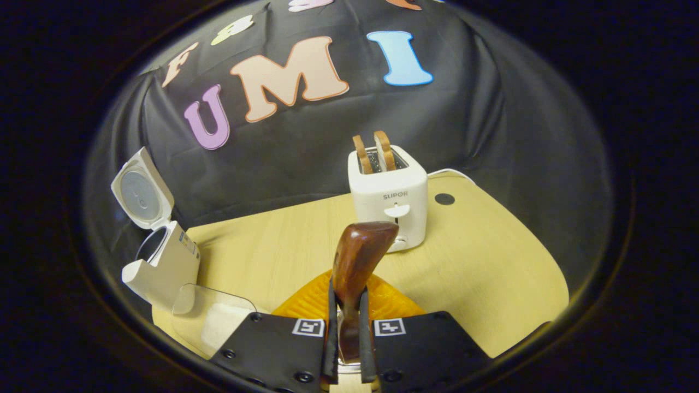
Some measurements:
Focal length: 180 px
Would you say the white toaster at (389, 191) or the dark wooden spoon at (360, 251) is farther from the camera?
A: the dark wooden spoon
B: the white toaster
B
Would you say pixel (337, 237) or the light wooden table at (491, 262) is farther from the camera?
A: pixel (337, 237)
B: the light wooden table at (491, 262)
A
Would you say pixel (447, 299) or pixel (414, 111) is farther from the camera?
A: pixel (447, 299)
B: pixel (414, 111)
B
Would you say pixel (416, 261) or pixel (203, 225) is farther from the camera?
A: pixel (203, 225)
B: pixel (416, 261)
A
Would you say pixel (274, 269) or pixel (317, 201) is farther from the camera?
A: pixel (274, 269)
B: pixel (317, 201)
B
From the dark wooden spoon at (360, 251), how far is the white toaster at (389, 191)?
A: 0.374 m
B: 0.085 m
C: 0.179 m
C
